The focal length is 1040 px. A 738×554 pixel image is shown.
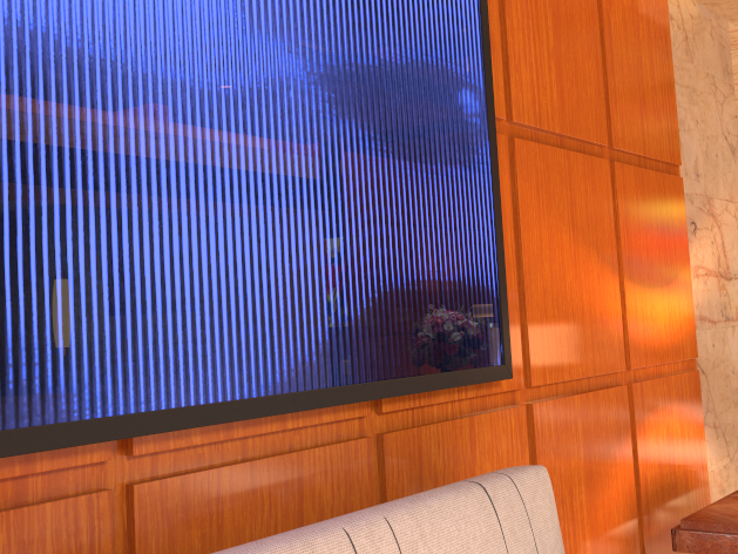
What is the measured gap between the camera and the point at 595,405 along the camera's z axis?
3.54 m

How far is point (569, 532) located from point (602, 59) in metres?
1.70

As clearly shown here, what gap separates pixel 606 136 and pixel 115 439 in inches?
101

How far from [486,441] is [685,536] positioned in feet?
3.43

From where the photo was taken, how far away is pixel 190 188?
1925mm

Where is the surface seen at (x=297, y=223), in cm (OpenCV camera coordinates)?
(-15, -11, 219)

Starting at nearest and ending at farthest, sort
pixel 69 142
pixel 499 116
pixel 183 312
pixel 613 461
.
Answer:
pixel 69 142, pixel 183 312, pixel 499 116, pixel 613 461

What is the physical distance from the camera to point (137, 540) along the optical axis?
1837 mm

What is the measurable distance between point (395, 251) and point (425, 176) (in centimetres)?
25

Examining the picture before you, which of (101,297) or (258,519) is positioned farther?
(258,519)

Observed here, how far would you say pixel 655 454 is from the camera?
156 inches

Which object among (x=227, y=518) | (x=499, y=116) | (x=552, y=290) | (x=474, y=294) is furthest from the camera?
(x=552, y=290)

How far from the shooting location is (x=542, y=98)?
3.38 meters

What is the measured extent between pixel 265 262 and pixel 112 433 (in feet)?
1.71

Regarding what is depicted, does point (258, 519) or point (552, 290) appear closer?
point (258, 519)

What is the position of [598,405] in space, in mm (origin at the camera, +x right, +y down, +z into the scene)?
(757, 422, 3562)

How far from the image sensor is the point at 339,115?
2.34 meters

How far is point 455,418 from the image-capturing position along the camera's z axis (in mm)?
2810

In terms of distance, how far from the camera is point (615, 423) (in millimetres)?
3667

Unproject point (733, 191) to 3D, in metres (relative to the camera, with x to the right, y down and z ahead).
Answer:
(1.78, -0.42, 5.24)

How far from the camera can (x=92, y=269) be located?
1.72 m

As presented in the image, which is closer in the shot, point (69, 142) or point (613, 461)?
point (69, 142)

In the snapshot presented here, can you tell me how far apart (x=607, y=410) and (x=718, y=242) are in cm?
169
